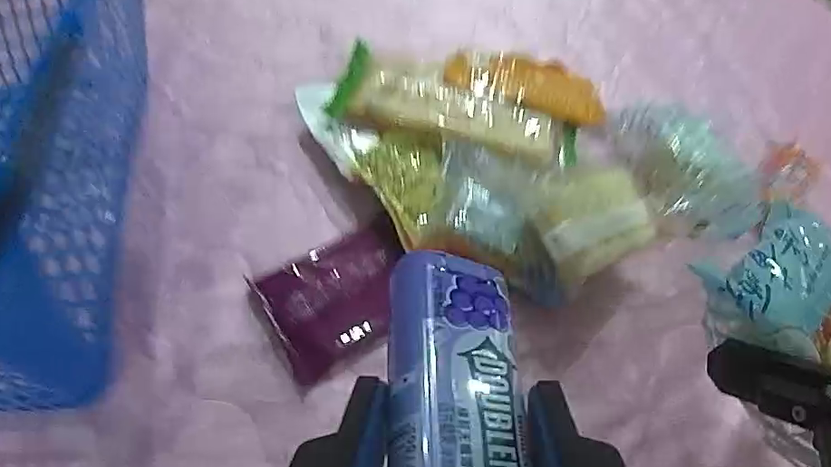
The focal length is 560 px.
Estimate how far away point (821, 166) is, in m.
0.384
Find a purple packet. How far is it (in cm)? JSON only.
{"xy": [324, 307], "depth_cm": 24.0}
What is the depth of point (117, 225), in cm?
23.8
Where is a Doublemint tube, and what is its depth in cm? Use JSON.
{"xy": [460, 429], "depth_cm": 10.5}
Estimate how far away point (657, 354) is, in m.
0.264
